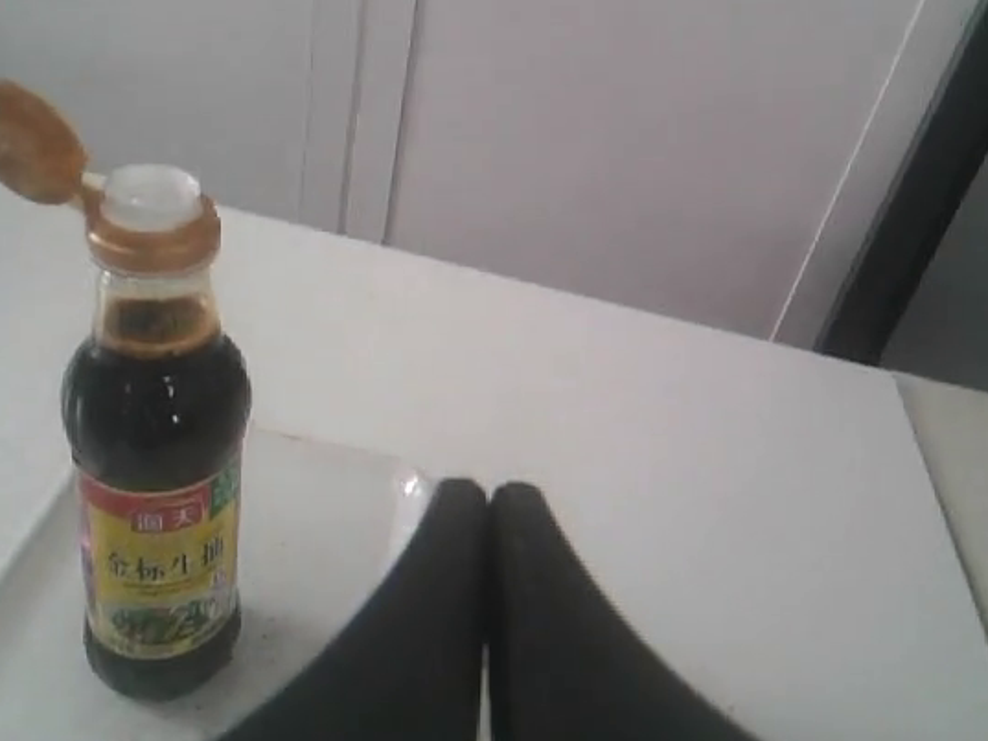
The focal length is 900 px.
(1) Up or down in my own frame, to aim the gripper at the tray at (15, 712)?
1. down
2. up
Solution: 1
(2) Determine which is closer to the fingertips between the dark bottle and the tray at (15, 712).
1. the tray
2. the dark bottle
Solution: 2
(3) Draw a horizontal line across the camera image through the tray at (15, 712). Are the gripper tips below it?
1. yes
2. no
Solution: 2
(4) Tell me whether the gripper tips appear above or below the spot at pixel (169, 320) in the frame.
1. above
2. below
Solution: 2
